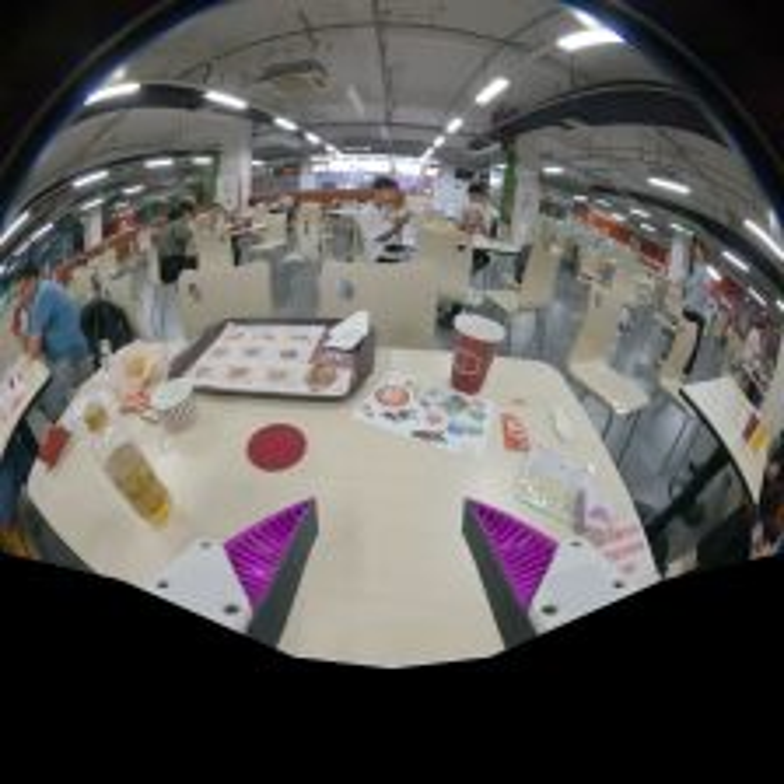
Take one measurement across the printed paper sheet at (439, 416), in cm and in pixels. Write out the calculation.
Real size: about 21.0 cm
Edge pixels: (368, 396), (488, 431)
Size in the image = sqrt((488 - 368)^2 + (431 - 396)^2) = 125 px
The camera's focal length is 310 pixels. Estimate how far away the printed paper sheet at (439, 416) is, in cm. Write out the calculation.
Depth = focal length * real size / size in the image = 310 * 21.0 / 125 = 52.1 cm
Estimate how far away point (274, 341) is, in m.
0.638
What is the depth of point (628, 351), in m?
2.699
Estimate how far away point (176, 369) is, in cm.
50.9
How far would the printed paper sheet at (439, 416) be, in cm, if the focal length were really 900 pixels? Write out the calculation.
Depth = focal length * real size / size in the image = 900 * 21.0 / 125 = 151.2 cm
